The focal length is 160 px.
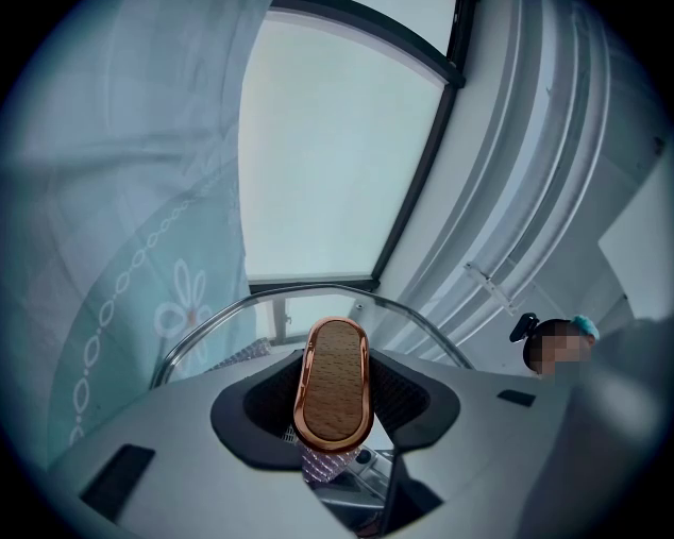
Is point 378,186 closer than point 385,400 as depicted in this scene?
No

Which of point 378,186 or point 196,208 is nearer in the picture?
point 196,208

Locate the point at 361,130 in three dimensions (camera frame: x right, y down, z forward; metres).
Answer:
(0.135, -0.749, 0.697)

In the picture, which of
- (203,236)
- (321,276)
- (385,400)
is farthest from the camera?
(321,276)

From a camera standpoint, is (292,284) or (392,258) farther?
(392,258)

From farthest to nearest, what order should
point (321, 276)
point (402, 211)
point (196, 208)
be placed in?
point (321, 276) → point (402, 211) → point (196, 208)

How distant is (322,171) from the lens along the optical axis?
795 mm

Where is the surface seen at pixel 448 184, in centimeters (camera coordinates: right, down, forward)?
(68.0, -52.3, 80.1)

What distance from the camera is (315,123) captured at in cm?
61.9

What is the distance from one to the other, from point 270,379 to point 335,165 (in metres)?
0.959

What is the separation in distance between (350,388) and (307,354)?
1.25 inches

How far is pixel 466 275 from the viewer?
93.1 centimetres

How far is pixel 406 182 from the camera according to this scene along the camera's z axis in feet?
3.257

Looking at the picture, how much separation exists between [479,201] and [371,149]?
2.550 feet

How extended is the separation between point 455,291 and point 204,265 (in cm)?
134.1

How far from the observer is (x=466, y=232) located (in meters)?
0.923

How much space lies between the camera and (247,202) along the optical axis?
76.2 centimetres

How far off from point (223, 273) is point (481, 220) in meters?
1.341

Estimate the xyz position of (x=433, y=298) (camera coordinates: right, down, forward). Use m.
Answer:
(0.785, 0.234, 1.185)

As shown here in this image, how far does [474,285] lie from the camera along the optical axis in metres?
0.868

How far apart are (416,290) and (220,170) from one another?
1435 millimetres

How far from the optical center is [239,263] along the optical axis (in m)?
0.514

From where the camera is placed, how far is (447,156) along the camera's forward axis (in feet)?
2.520
